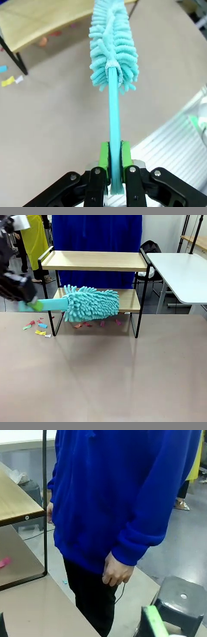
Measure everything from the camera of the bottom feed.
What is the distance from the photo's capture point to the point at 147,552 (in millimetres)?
2093

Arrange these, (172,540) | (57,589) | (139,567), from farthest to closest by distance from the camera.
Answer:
1. (172,540)
2. (139,567)
3. (57,589)

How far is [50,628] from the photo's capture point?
0.430 m

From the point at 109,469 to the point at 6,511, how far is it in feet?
0.845

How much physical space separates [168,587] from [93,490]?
79.7cm

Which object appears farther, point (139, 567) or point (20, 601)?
point (139, 567)

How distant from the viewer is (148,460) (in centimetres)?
55.7

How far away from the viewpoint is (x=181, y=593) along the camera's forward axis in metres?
1.196

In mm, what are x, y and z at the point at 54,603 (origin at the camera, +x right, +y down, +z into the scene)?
(-95, 138, 484)

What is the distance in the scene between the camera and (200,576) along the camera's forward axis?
1.895m

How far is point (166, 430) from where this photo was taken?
497 mm

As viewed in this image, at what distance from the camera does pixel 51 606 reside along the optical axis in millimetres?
478

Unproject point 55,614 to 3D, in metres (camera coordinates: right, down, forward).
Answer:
(-0.089, 0.153, 0.460)

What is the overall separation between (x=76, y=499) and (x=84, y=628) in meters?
0.344

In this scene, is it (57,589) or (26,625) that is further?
(57,589)

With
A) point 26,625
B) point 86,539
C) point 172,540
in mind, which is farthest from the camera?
point 172,540

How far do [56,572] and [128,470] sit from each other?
1274 mm

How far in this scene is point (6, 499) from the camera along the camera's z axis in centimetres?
48.4

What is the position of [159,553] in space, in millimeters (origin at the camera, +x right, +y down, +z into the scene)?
(470, 165, 2115)

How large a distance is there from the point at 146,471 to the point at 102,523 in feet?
0.577

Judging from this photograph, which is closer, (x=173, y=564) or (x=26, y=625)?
(x=26, y=625)

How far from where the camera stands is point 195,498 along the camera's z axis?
3.315 meters

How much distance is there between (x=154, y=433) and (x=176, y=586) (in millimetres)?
904
